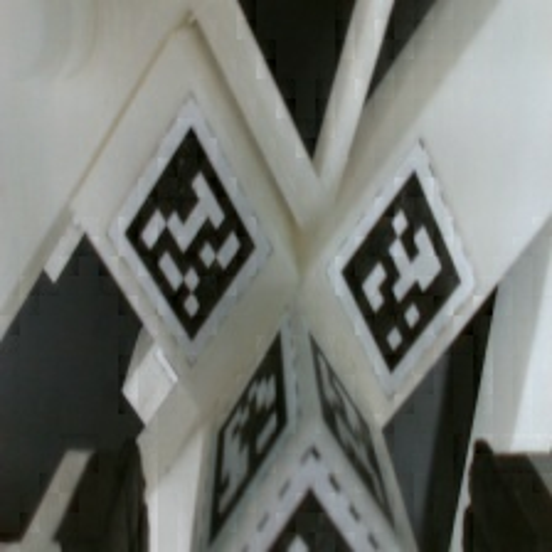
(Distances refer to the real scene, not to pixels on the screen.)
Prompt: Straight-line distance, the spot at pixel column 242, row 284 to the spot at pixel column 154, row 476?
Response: ~4.0 centimeters

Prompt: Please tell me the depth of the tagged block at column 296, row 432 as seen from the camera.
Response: ~6.3 centimeters

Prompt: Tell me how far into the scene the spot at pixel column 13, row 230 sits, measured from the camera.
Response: ~8.6 centimeters

